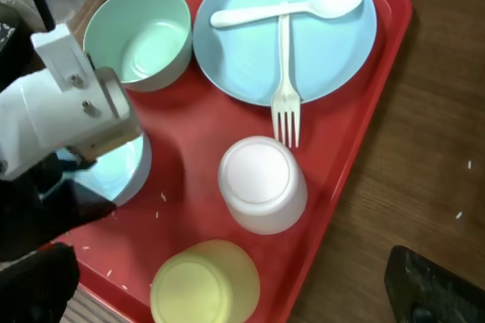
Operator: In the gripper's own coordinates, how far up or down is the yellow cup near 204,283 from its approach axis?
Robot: down 10.2 cm
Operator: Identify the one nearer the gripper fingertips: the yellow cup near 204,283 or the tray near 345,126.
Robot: the yellow cup
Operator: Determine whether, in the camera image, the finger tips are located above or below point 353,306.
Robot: above
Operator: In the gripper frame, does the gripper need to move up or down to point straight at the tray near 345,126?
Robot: down
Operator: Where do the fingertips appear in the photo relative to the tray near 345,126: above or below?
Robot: below
